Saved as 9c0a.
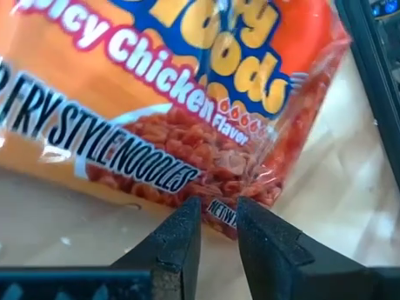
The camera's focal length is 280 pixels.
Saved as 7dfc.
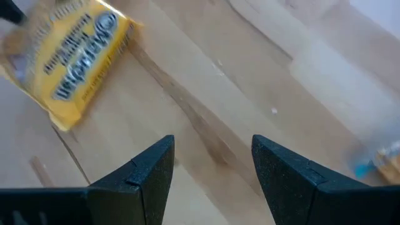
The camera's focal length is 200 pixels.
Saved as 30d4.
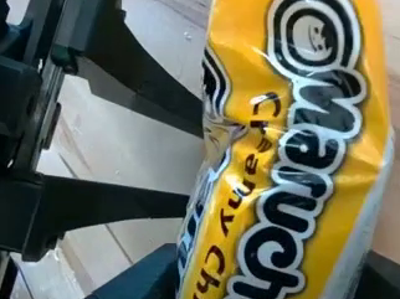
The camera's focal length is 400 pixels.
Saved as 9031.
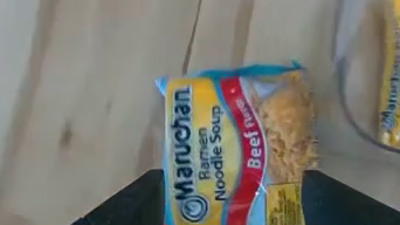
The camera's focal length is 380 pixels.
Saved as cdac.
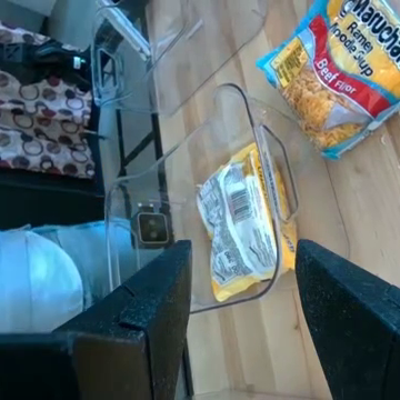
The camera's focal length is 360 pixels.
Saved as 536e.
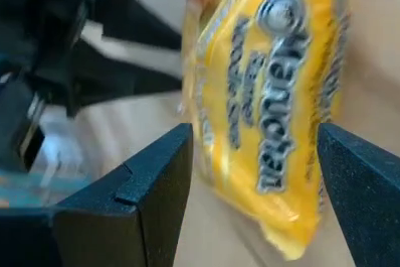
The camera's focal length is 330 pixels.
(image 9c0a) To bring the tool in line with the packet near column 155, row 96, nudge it left.
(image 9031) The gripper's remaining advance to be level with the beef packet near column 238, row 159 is 5 in.
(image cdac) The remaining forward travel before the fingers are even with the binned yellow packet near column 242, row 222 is 9 in.
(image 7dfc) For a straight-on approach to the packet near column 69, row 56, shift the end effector 5 in to the left and 1 in up.
